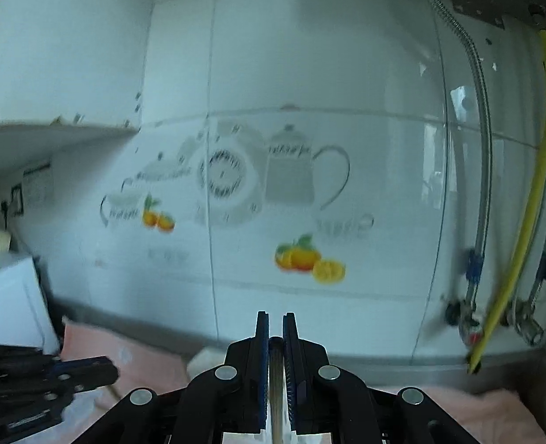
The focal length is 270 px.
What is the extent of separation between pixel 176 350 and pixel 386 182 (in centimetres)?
43.5

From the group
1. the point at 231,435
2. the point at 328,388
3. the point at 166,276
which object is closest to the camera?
the point at 328,388

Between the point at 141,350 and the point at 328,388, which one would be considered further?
the point at 141,350

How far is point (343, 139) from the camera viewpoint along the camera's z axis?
0.330 m

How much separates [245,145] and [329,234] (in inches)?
6.44

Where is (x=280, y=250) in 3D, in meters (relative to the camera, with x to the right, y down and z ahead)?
(0.011, 0.039, 0.376)

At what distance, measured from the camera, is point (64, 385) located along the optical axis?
0.113 meters

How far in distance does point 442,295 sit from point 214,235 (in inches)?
13.87

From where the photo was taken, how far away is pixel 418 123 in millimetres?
303

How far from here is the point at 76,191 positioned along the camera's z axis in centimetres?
44.4

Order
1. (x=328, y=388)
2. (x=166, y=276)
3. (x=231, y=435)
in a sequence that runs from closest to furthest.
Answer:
(x=328, y=388) → (x=231, y=435) → (x=166, y=276)

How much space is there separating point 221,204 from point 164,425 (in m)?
0.338

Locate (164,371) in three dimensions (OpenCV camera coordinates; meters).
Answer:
(-0.200, 0.268, 0.414)

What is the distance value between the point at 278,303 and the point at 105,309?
392 mm

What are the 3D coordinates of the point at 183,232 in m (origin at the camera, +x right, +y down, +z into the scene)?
(-0.138, 0.015, 0.405)

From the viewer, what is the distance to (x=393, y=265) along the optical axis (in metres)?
0.345

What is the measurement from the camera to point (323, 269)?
368mm

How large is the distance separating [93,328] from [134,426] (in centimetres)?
54.9

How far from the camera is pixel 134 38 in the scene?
1.070 ft

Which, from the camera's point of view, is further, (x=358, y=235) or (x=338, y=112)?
(x=358, y=235)

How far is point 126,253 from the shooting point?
0.441 meters

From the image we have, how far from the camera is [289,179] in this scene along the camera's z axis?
35.5 cm

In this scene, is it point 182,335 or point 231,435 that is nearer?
point 231,435
